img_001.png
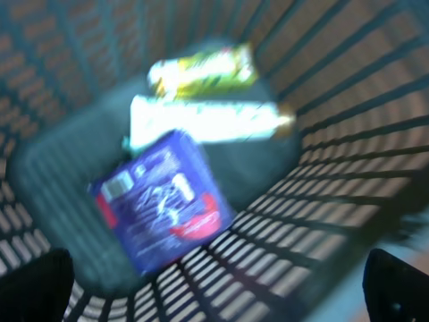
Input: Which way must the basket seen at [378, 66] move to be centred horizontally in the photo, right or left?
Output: Left
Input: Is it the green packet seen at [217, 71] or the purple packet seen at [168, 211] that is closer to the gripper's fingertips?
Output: The purple packet
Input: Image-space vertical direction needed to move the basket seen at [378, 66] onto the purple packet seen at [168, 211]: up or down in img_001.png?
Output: Down
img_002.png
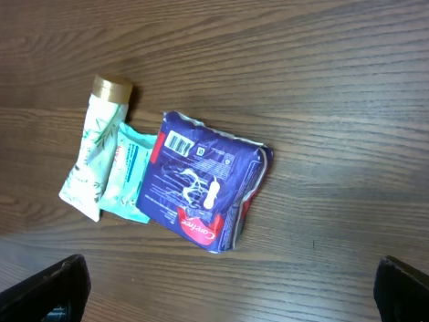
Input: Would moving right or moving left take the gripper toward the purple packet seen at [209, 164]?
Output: Left
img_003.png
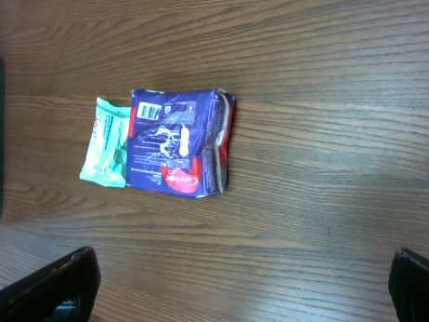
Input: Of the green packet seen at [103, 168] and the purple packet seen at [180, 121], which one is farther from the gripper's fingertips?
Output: The green packet
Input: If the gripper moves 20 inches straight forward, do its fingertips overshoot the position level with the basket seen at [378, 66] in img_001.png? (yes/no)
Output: Yes
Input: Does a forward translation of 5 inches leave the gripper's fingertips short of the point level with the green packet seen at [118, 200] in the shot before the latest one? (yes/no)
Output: Yes
